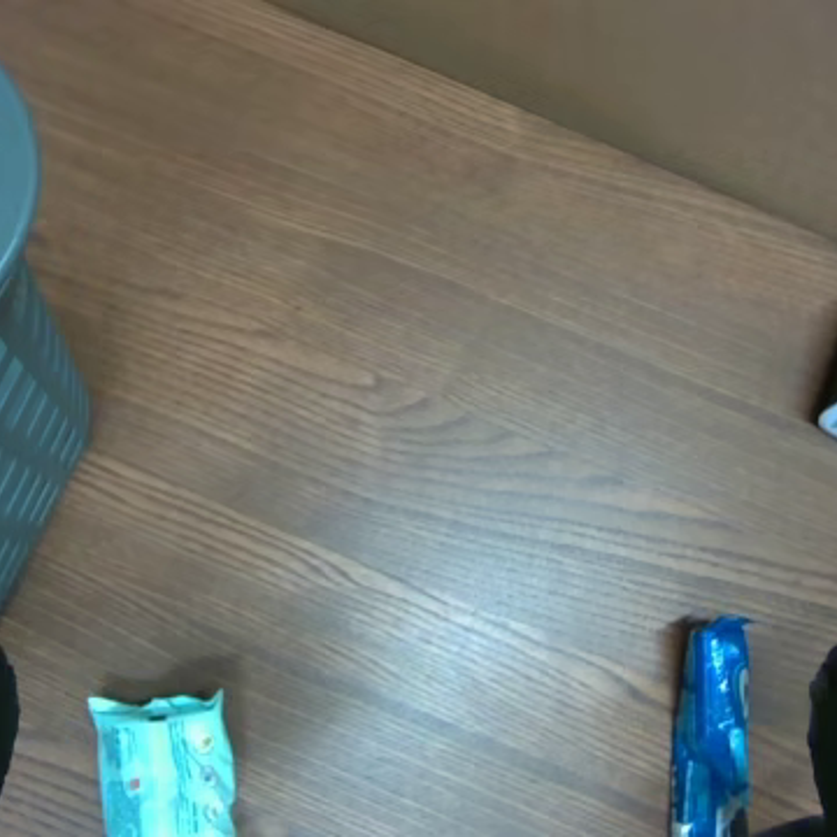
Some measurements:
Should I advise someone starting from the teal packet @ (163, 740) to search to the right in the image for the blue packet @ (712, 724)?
yes

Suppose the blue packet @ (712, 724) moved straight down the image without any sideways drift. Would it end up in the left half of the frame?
no

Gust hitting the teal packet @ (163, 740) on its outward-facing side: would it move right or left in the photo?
right

